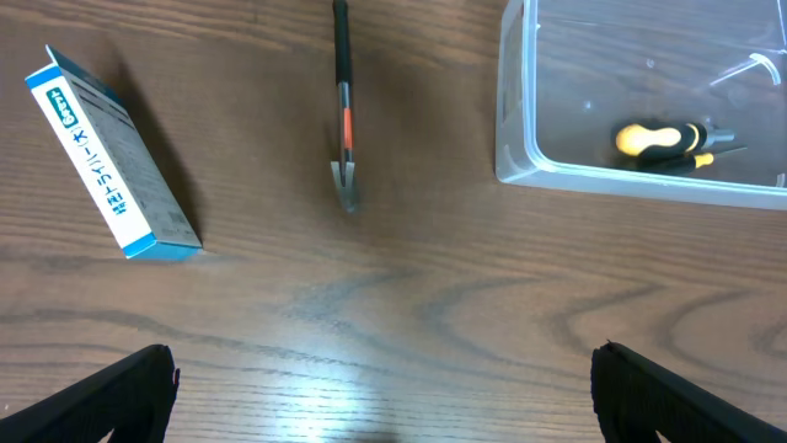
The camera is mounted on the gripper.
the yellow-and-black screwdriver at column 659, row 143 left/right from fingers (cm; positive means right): 23
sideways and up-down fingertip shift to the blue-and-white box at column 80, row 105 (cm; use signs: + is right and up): [-20, 3]
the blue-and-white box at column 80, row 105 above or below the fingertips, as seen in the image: above
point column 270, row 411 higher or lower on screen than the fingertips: lower
